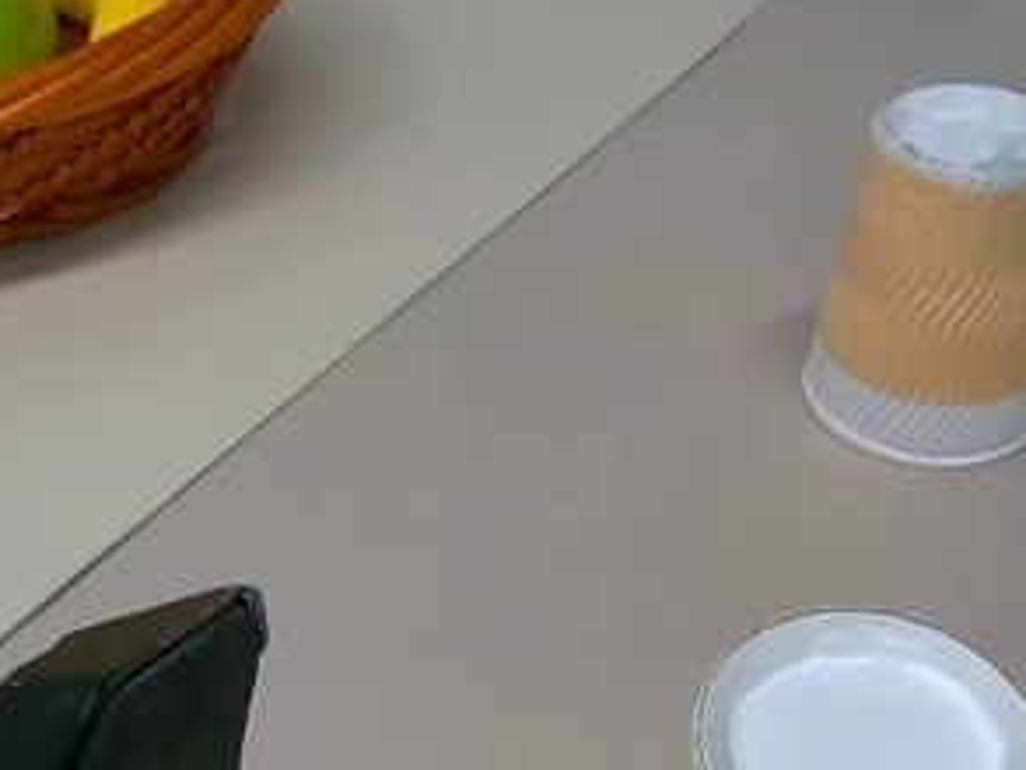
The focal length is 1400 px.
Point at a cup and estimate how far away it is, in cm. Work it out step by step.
Pixel: (929, 362)
Opposite edges: (912, 464), (975, 84)
Size in pixels = √((975 - 912)² + (464 - 84)²) = 385 px
Real size ≈ 9.9 cm
Distance from the camera = focal length · real size / size in pixels = 1400 · 9.9 / 385 = 36.0 cm
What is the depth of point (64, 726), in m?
0.073
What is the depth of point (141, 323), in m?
0.420
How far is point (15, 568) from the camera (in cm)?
34.5
